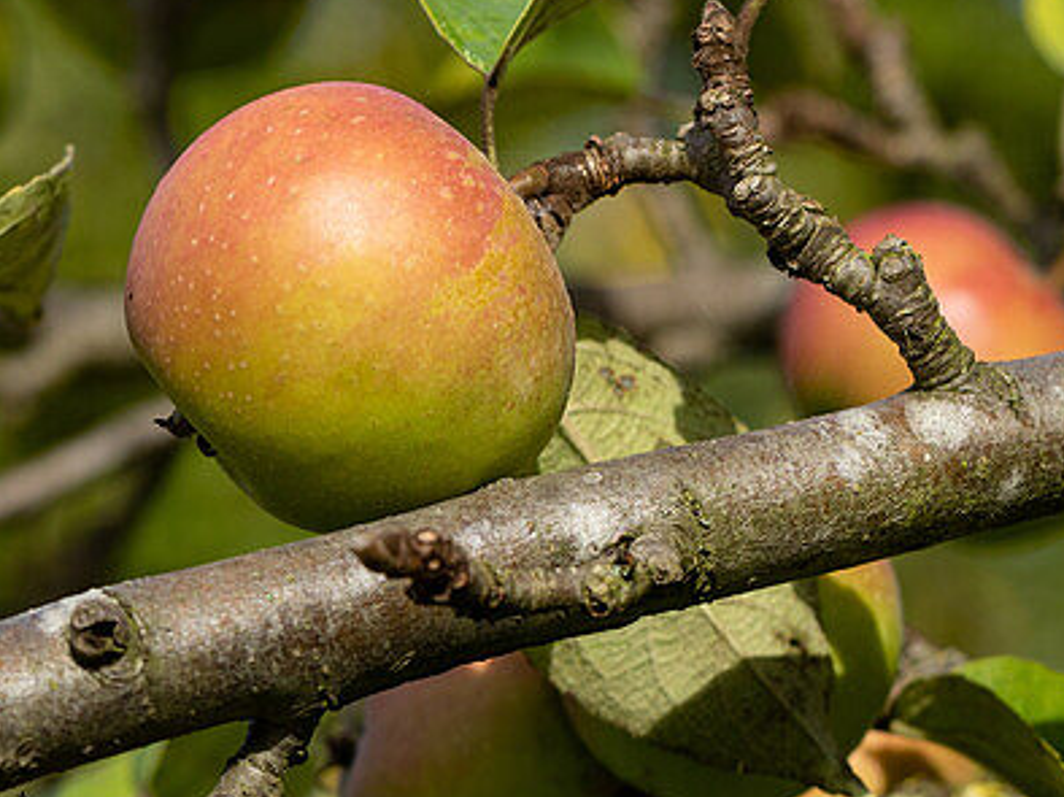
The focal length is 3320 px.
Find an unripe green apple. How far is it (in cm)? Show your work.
Pixel: (349, 306)
Edges: (182, 158), (533, 466)
Apparent size = √((533 - 182)² + (466 - 158)²) = 467 px
Physical size ≈ 5.4 cm
Depth = focal length × physical size / apparent size = 3320 × 5.4 / 467 = 38.4 cm
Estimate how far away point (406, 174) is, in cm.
38.4
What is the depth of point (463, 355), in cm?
37.5
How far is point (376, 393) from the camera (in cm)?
37.5
